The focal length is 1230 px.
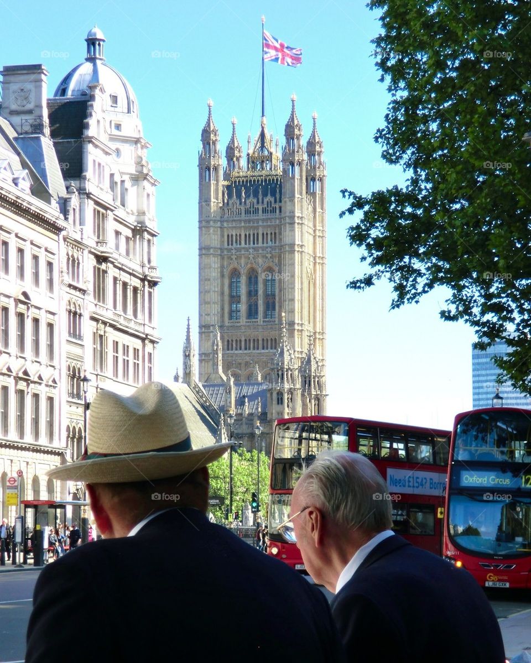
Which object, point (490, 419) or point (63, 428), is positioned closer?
point (490, 419)

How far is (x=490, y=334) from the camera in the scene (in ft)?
78.6

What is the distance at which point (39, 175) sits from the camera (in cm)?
5794

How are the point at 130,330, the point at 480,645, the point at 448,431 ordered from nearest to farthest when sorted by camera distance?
the point at 480,645
the point at 448,431
the point at 130,330

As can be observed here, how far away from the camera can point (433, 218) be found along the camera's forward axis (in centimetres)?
2411

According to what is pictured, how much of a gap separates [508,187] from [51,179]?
4030cm

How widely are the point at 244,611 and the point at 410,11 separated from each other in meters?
21.5

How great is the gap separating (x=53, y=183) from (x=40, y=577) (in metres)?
57.0

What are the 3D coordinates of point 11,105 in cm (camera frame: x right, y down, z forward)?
(-1237, -1100, 5997)

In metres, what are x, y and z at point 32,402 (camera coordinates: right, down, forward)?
(-10.38, 3.18, 54.75)

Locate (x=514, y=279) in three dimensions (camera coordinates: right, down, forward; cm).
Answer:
(450, -94, 2219)

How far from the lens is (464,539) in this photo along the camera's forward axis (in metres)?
25.6

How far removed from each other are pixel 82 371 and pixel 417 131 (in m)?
38.8

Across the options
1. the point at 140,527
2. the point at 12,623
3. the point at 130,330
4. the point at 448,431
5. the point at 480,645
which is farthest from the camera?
the point at 130,330

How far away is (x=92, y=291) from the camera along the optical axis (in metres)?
62.0

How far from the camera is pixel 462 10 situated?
70.7 feet

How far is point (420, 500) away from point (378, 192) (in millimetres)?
9828

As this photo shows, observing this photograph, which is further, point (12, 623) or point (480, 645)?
point (12, 623)

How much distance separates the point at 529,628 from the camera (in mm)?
17844

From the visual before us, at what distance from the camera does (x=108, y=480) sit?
3275 mm

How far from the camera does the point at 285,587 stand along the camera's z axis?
10.2 ft

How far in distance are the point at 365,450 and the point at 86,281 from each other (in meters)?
33.4

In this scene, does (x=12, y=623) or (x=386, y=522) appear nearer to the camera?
(x=386, y=522)
